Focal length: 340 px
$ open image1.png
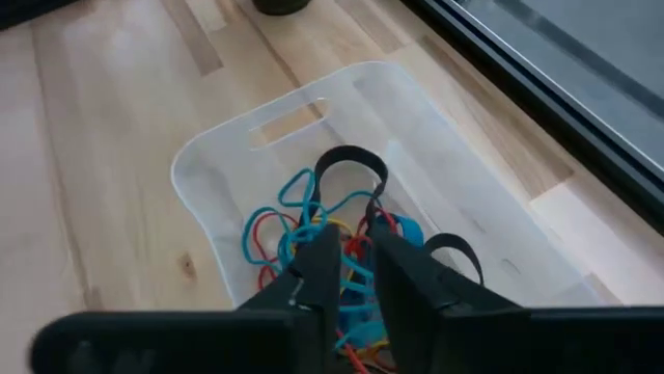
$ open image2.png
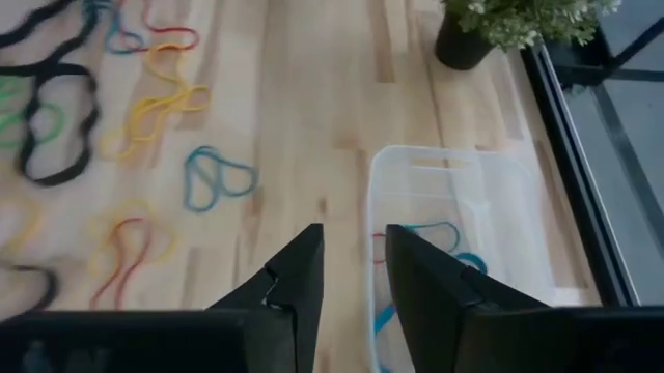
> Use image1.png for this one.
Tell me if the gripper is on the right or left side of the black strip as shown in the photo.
left
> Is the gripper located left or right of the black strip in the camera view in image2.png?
left
